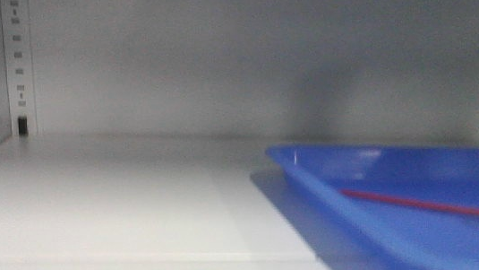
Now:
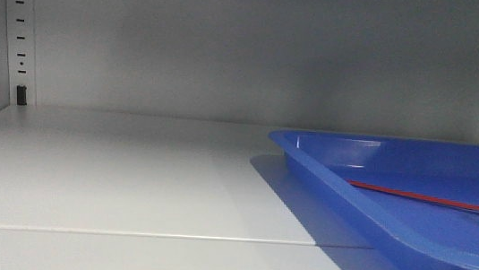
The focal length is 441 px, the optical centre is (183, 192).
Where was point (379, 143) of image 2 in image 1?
[378, 153]
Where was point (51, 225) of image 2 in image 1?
[52, 253]
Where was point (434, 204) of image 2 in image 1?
[434, 210]
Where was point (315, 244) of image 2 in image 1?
[315, 257]
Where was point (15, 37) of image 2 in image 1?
[14, 71]
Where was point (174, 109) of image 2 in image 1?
[173, 130]
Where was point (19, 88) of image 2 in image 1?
[20, 119]
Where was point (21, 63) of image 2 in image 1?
[21, 95]
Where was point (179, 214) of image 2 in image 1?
[179, 235]
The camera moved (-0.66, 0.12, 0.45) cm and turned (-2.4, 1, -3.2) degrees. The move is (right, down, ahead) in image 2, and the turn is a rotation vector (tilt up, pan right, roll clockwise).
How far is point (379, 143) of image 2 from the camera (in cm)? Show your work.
In image 1: (378, 153)
Lens distortion: small
Corrected for the turn = (378, 153) rotated by (2.4, -1, 3.2) degrees = (372, 145)
Parallax in x = 372 - 379 = -7 px, too small to triangulate
Depth ~ 41.7 cm
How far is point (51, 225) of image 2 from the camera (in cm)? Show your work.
In image 1: (52, 253)
Lens distortion: small
Corrected for the turn = (52, 253) rotated by (2.4, -1, 3.2) degrees = (42, 227)
Parallax in x = 42 - 51 = -9 px, too small to triangulate
Depth ~ 24.9 cm
